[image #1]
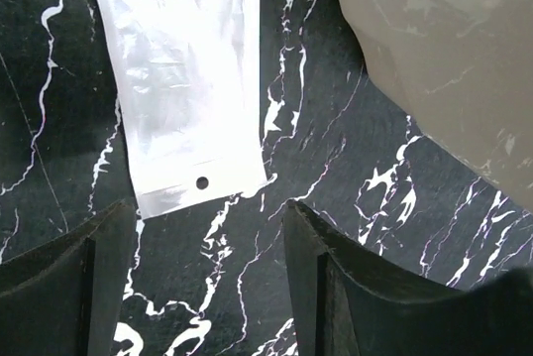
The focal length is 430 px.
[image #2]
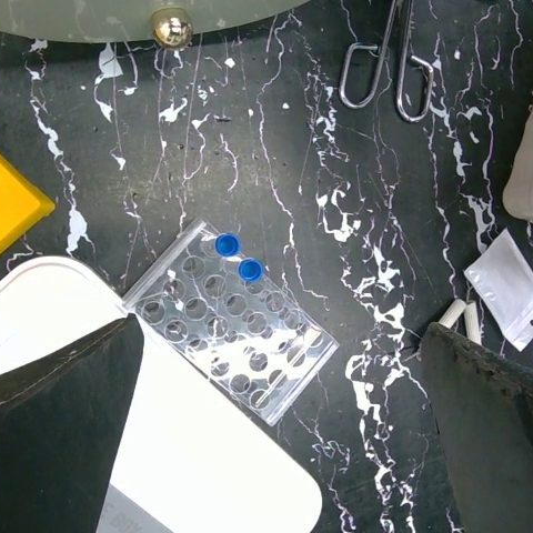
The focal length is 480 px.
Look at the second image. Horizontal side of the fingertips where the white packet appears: right
